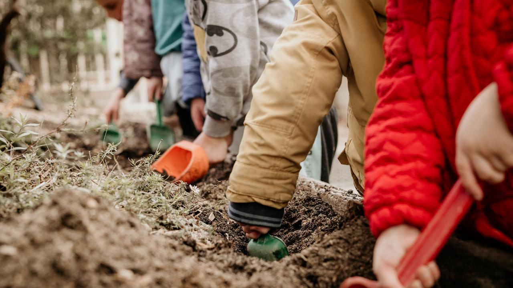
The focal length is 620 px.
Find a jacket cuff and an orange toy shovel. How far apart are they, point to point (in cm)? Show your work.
Jacket cuff: at (256, 214), depth ≈ 84.3 cm
Orange toy shovel: at (183, 162), depth ≈ 127.7 cm
Difference in the image plane ≈ 16.1 cm
Depth difference = 127.7 - 84.3 = 43.4 cm
Straight-line distance = √(difference in the image plane² + depth difference²) = √(16.1² + 43.4²) = 46.3 cm
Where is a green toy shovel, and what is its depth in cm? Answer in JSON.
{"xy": [160, 133], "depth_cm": 168.6}
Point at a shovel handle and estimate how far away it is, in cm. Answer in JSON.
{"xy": [435, 232], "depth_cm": 66.5}
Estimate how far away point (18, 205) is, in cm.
77.1
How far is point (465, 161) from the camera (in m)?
0.650
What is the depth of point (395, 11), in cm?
75.2
